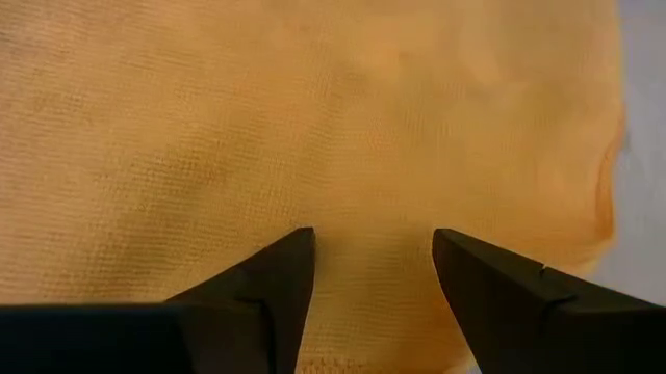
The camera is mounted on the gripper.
What's the fingertip-to-target distance if the target is the cloth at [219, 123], in cm?

roughly 6.2 centimeters

